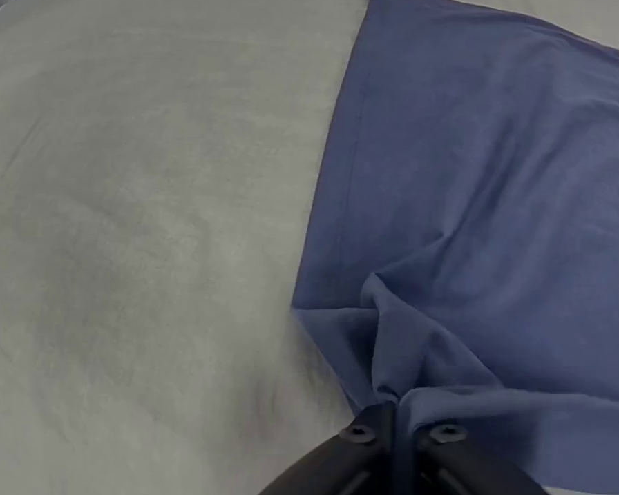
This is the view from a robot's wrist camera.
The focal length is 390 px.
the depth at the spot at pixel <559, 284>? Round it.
18 centimeters

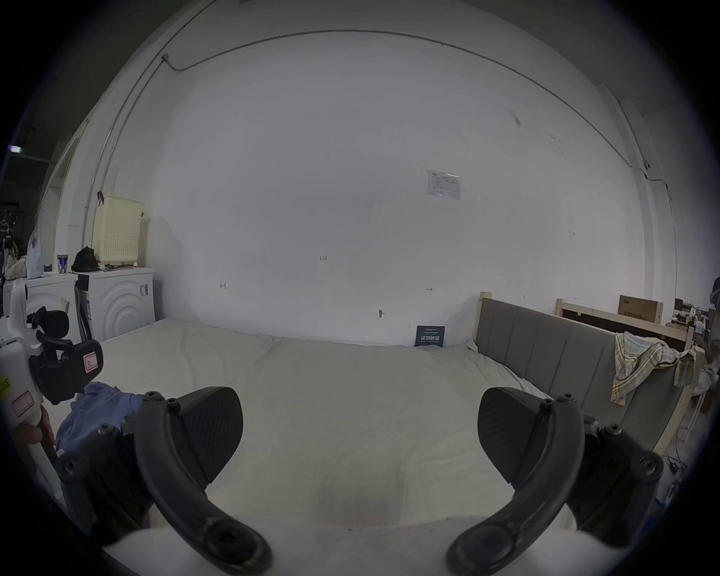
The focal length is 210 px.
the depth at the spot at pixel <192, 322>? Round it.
110 centimeters

